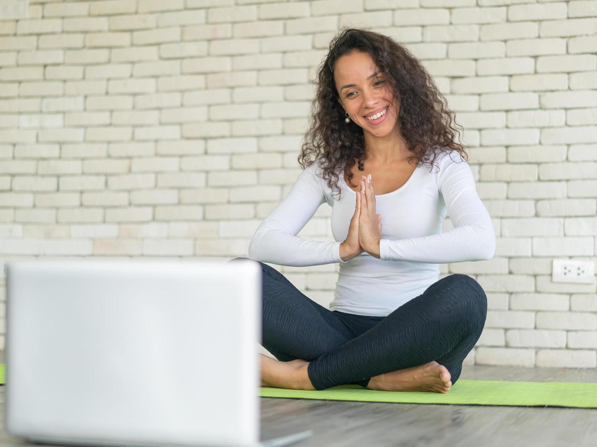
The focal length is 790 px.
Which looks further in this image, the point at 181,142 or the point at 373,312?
the point at 181,142

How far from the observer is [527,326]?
132 inches

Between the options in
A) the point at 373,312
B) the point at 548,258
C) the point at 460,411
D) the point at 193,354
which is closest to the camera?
the point at 193,354

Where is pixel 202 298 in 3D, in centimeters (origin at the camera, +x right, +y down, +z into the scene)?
(-14, 11, 111)

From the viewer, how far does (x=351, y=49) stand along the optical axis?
2.53 metres

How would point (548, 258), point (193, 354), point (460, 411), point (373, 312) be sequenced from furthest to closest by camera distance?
point (548, 258) > point (373, 312) > point (460, 411) > point (193, 354)

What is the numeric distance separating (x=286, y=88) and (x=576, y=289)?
5.17 ft

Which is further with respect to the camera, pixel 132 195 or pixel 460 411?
pixel 132 195

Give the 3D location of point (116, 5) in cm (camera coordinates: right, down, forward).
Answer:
(-91, -109, 394)

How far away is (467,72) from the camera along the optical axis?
350 cm

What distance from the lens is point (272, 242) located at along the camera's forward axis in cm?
241

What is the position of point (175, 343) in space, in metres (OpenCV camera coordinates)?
(-0.18, 0.17, 1.13)

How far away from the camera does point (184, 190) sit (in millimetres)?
3780

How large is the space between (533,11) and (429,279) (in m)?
1.64

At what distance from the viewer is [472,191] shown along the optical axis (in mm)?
2327

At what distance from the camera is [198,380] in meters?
1.12

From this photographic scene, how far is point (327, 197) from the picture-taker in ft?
8.50

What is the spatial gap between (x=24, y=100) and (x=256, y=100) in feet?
4.04

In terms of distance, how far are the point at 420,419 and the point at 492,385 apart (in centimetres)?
79

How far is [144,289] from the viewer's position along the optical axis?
114 centimetres

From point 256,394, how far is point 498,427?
2.30ft

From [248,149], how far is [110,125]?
2.40 feet

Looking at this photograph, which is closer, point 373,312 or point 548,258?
point 373,312
